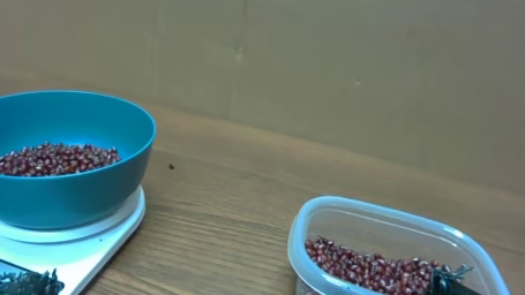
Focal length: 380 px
**How far ahead of the fingertips is the blue bowl at <10, 122>, measured along the gripper's pointing direction? Reply in plain English.**
About 26.7 cm, forward only.

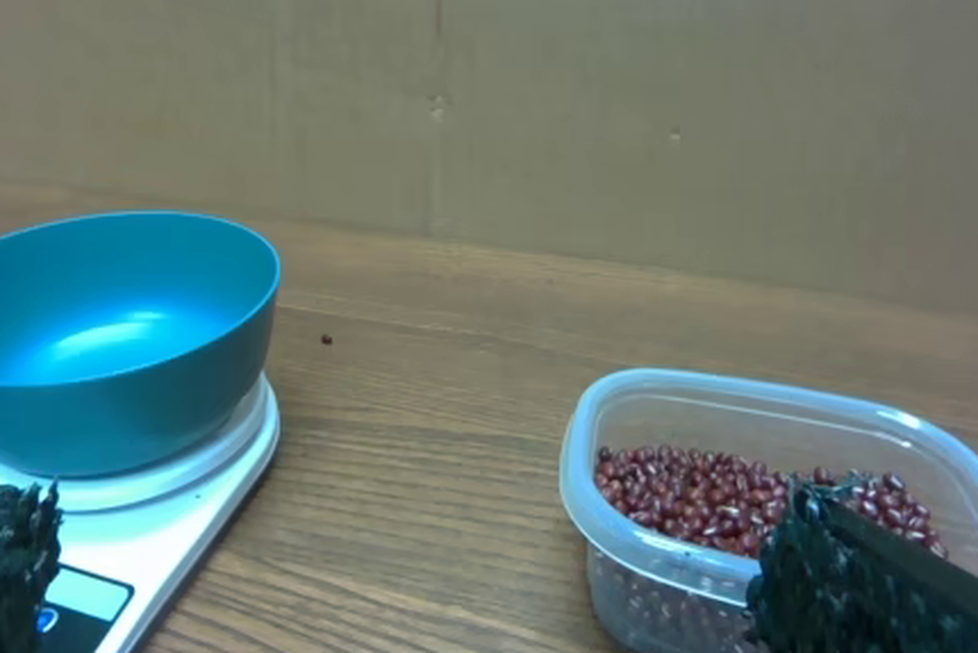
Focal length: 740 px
**How far ahead of the fingertips is the white scale at <144, 519>, measured along the gripper's pointing direction? Reply in plain English.**
About 16.4 cm, forward only.

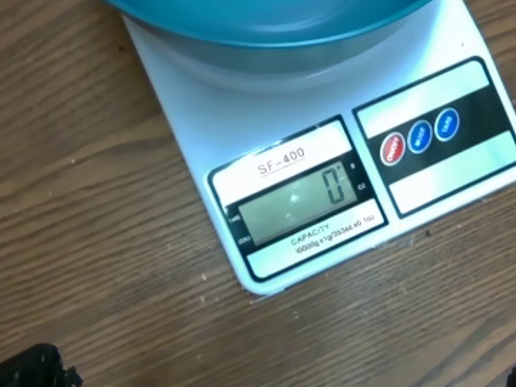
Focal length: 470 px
**How far ahead of the fingertips is the scale at <337, 154>, measured along the gripper's pointing direction? Reply in plain English.**
About 13.3 cm, forward only.

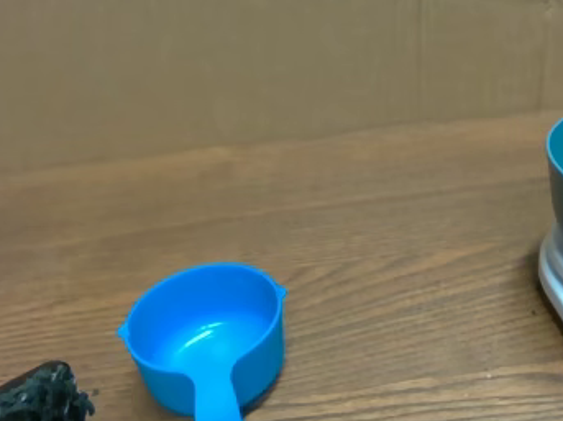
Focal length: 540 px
**How far ahead of the fingertips is the small blue plastic scoop at <201, 331>, measured along the gripper's pointing direction? Reply in plain English.**
About 19.1 cm, forward only.

